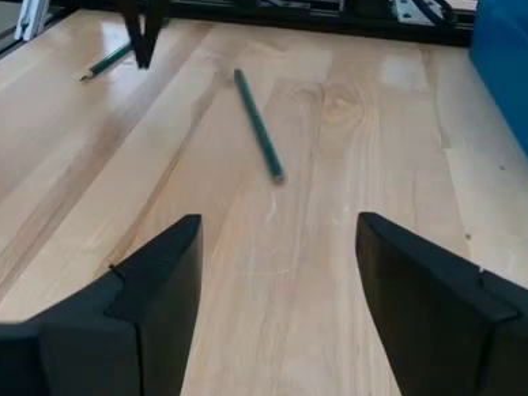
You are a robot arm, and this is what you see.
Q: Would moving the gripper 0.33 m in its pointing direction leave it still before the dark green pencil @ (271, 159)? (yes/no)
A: no
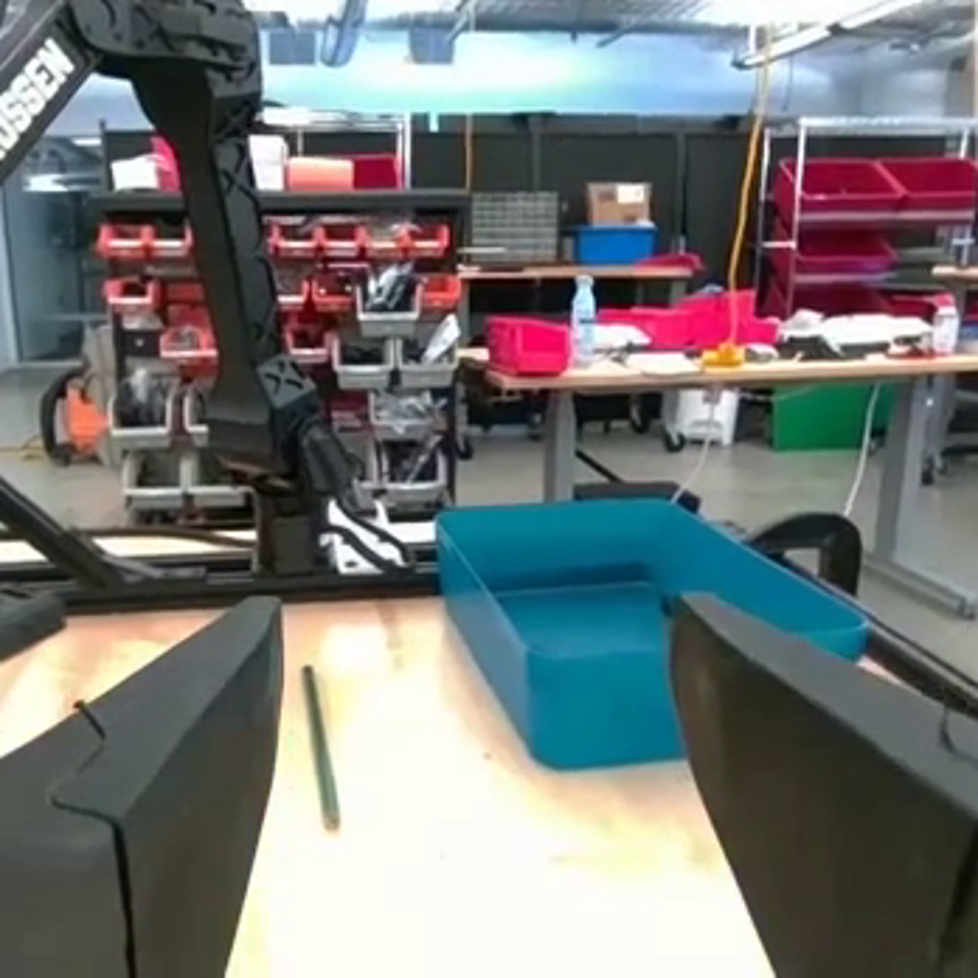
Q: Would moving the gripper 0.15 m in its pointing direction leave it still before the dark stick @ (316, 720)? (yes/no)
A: yes
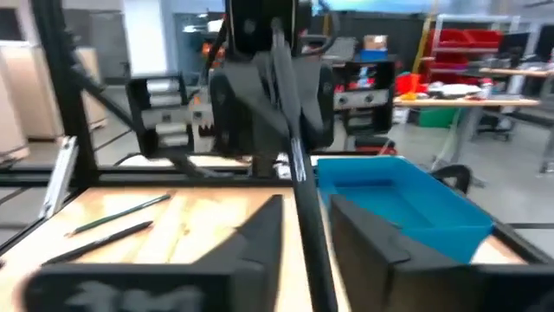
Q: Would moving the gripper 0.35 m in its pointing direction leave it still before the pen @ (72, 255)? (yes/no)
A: no
